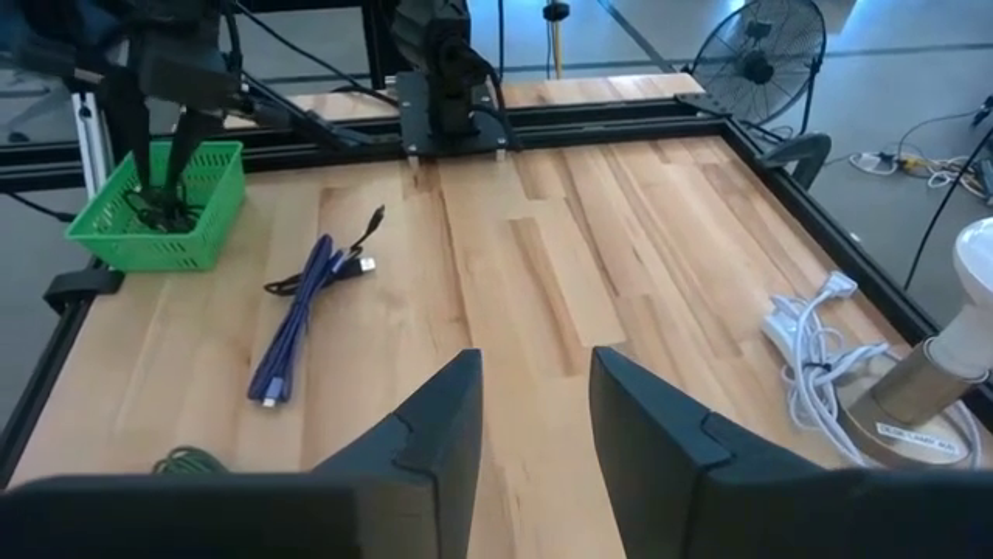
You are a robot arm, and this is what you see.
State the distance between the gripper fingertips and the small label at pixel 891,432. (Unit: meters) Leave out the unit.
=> 0.397
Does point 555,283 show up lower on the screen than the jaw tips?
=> no
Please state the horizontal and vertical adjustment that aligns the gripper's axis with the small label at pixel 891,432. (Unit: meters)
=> right: 0.285, down: 0.178
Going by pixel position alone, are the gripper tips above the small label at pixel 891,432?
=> yes
